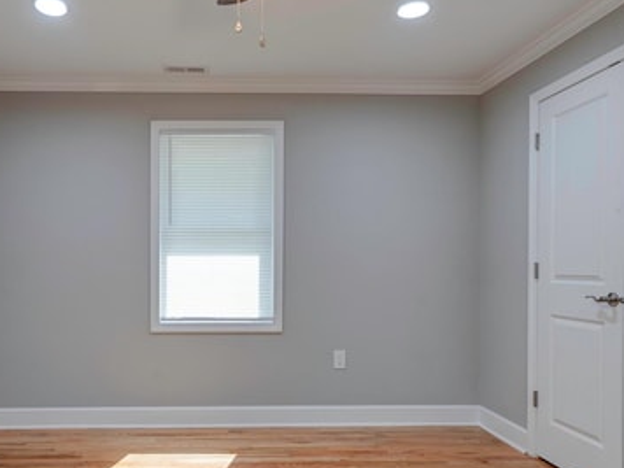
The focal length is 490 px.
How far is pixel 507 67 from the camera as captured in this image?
3.55 metres

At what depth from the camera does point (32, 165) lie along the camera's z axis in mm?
3257

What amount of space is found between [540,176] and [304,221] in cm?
147

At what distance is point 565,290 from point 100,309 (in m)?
2.90

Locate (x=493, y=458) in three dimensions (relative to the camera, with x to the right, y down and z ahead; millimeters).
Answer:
(1064, 1365, 3097)

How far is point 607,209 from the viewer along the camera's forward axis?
8.94ft

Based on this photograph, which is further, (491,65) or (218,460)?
(491,65)

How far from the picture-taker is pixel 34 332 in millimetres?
3169

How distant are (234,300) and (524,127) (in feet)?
7.18

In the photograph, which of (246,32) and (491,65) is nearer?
(246,32)

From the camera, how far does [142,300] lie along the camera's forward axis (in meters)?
3.35

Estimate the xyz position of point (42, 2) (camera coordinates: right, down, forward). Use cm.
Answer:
(-135, -116, 237)

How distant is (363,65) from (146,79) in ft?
4.84

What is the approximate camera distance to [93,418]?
10.5 ft

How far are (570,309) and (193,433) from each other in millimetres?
2397

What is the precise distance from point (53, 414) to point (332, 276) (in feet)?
7.34

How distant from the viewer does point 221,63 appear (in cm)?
326

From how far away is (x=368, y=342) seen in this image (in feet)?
12.0

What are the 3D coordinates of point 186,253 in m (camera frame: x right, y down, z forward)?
(-0.93, 0.14, 3.48)

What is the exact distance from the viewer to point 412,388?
145 inches

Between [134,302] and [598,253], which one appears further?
[134,302]
